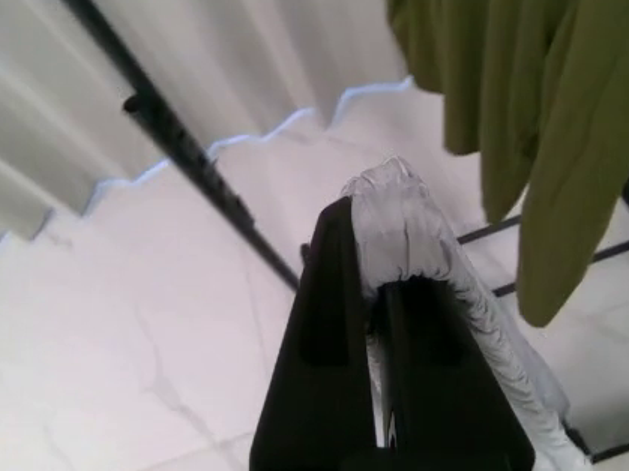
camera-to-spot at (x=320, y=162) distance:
1335 millimetres
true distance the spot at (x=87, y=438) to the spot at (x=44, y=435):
125 millimetres
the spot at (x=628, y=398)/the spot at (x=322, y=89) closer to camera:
the spot at (x=628, y=398)
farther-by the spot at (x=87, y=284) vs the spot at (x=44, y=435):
185 millimetres
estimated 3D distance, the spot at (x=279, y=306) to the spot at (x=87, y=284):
589 millimetres
